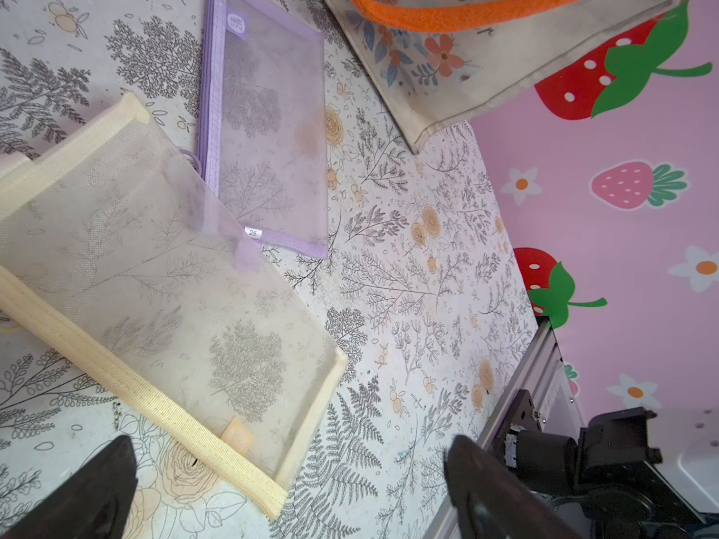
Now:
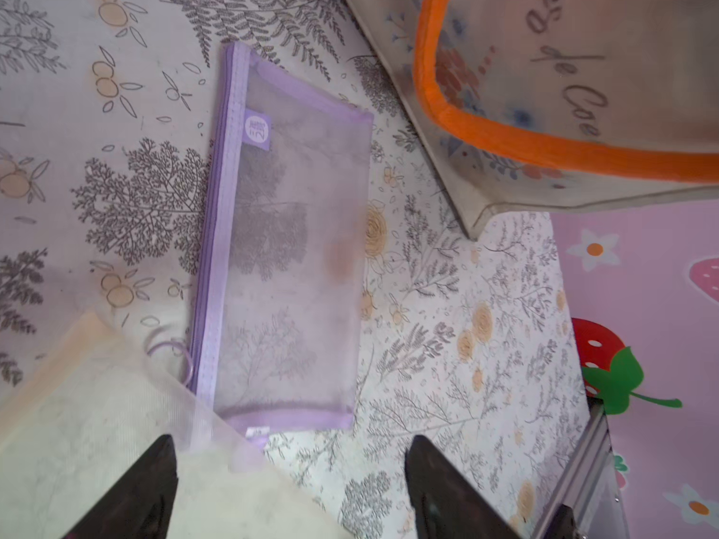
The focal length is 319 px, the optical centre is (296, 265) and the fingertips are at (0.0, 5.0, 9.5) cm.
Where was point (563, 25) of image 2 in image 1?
out of view
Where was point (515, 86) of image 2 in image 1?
out of view
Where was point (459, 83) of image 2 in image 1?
out of view
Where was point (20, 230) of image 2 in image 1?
[71, 53]
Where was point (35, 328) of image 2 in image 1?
[84, 121]
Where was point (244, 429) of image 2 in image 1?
[243, 226]
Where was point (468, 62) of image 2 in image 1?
out of view
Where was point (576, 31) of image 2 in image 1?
out of view
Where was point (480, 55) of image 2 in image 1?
out of view
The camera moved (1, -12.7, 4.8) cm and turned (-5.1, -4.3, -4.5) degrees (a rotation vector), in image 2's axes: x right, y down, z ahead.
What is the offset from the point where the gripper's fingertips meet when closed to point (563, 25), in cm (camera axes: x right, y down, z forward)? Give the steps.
Match in image 1: out of view, so can't triangulate
Depth ≈ 14.8 cm
Right of the camera ≈ 12.4 cm
Down from the camera ≈ -10.5 cm
From the fingertips = (right, down, depth) − fingertips = (12.4, -10.5, 14.8) − (0.0, 5.0, 9.5) = (12.4, -15.5, 5.3) cm
Between the fingers? no
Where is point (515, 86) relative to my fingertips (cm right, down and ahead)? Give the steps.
Match in image 1: out of view, so can't triangulate
Depth ≈ 18.2 cm
Right of the camera ≈ 12.5 cm
Down from the camera ≈ -9.6 cm
From the fingertips = (right, down, depth) − fingertips = (12.5, -9.6, 18.2) − (0.0, 5.0, 9.5) = (12.5, -14.6, 8.7) cm
Between the fingers? no
